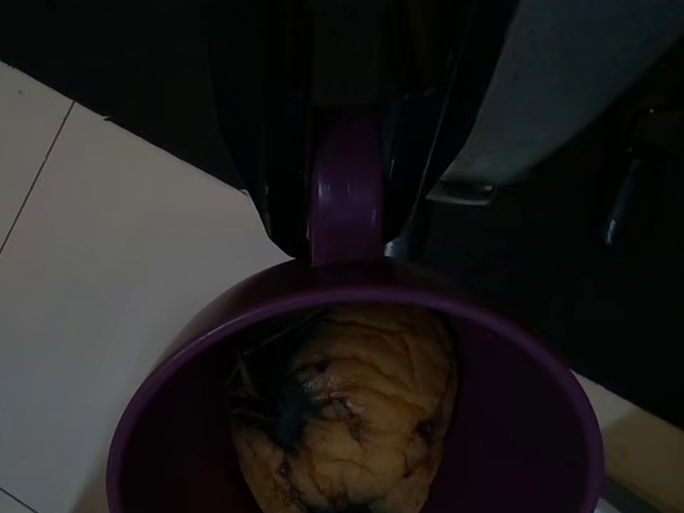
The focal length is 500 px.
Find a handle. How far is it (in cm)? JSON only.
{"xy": [347, 167], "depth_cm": 7.6}
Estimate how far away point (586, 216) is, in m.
0.637
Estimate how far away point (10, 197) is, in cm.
73.2
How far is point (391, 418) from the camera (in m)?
0.126
